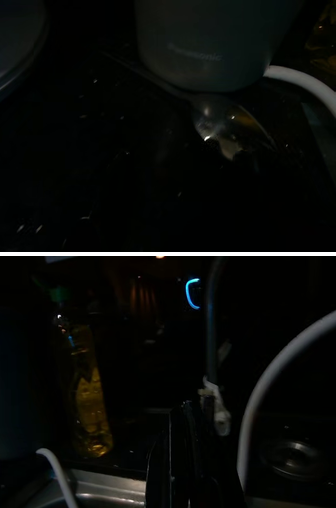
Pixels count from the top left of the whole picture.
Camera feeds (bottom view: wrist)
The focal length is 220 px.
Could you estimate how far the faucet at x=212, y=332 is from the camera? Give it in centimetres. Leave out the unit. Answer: 25.3
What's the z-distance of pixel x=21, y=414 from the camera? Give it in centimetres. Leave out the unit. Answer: 34.6
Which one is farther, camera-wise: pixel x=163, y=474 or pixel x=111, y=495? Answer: pixel x=111, y=495
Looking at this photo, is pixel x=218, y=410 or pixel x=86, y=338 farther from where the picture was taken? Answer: pixel x=86, y=338
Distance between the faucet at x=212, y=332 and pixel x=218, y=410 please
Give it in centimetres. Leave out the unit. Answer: 8.9
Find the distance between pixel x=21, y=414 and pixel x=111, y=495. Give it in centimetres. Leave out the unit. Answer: 18.9
